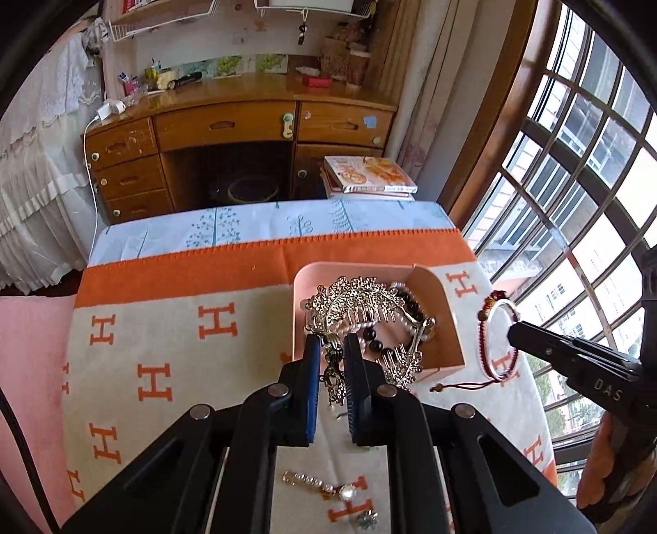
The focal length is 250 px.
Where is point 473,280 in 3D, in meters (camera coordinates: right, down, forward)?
(0.235, 0.004, 0.358)

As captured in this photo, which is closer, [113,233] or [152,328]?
[152,328]

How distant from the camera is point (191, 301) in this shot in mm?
276

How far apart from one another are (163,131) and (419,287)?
2.918 feet

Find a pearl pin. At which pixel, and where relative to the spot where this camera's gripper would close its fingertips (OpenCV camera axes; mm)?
(320,486), offset (-6, 164, 49)

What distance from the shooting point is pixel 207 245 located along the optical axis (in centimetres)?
32.8

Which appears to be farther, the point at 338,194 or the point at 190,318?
the point at 338,194

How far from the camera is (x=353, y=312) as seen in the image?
0.143 meters

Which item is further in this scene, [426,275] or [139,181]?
[139,181]

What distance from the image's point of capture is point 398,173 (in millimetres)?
713

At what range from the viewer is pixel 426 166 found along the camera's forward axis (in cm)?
84.7

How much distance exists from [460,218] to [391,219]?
22.28 inches

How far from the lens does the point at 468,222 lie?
2.651ft

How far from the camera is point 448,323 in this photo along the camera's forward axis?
0.854 feet

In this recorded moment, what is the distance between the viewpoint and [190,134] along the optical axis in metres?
0.653

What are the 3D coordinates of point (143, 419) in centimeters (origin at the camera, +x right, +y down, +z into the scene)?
(-19.6, 15.0, 18.4)

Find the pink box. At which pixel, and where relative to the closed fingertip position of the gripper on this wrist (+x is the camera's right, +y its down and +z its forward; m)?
(449, 320), offset (0.138, 0.013, 0.129)

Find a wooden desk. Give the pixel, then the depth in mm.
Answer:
[230, 139], 712 mm

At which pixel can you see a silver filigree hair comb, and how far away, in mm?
[361,303], 150 mm

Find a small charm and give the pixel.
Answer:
(367, 519)

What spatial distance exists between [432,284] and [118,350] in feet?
1.296

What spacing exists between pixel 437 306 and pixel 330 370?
0.668 feet
